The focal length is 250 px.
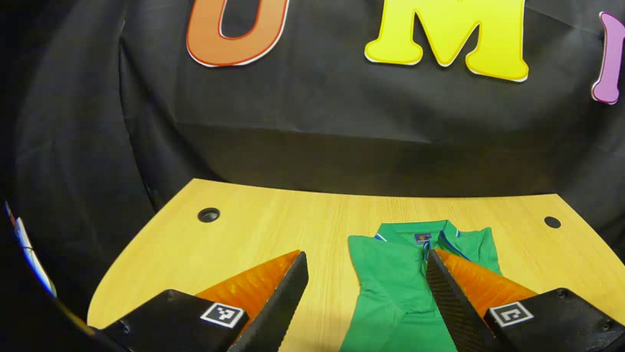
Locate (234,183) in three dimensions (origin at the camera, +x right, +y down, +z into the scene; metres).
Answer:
(-0.216, 0.027, 0.649)

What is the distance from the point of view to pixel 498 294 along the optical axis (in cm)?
7.3

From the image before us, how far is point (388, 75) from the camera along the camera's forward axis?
0.415 meters

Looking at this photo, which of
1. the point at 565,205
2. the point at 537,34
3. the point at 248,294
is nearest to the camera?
the point at 248,294

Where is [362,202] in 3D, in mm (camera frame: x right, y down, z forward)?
(116, 71, 567)

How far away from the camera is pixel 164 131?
628 millimetres

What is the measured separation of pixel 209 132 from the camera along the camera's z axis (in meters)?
0.573

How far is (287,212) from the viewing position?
551 millimetres

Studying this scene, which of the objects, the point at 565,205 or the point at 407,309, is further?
the point at 565,205

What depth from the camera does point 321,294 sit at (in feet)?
1.168

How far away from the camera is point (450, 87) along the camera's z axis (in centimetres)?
39.0

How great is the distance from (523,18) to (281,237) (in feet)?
2.407

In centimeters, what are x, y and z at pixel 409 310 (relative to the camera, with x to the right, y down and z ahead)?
(12.3, 22.5, 28.2)

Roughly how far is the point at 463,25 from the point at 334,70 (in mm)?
281

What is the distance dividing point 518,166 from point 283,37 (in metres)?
0.645

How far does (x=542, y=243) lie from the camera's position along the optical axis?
1.114 feet

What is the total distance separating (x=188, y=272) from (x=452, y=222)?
56.2 centimetres

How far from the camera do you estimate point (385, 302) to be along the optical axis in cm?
30.9

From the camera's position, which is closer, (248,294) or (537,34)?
(248,294)

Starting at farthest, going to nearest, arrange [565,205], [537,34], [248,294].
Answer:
[565,205] > [537,34] > [248,294]

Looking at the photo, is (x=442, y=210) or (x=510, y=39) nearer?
(x=510, y=39)

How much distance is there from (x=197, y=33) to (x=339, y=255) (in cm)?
66.9

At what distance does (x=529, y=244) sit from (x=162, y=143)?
1011 millimetres
